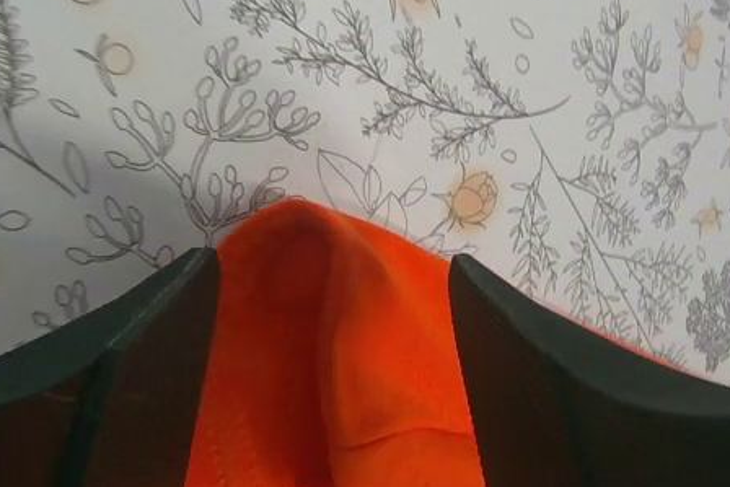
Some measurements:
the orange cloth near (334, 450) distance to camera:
164 millimeters
